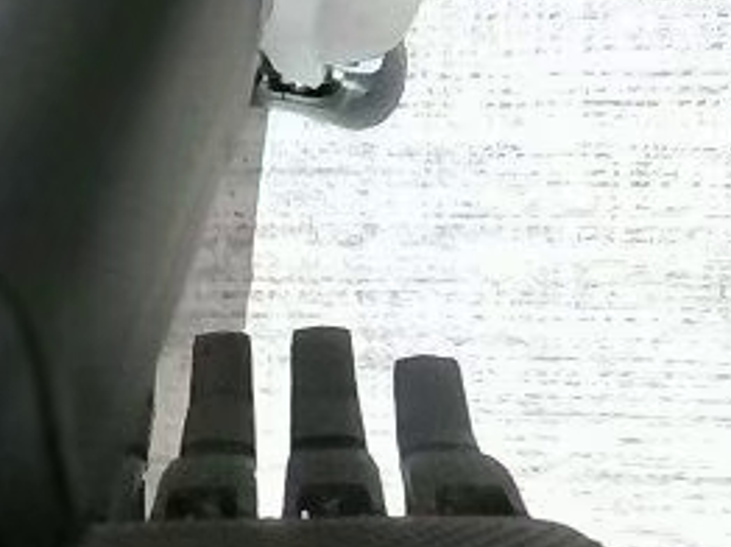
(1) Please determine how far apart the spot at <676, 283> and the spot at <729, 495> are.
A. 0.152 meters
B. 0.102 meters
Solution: A
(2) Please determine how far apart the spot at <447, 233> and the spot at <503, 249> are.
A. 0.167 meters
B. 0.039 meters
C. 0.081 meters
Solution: B
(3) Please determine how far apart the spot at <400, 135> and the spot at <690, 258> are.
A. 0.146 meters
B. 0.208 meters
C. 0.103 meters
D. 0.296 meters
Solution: B
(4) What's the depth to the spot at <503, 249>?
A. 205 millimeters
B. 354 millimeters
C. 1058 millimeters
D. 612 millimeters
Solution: D
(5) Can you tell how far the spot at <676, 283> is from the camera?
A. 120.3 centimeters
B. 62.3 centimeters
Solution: B
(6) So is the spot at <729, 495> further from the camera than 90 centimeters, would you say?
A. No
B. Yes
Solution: A
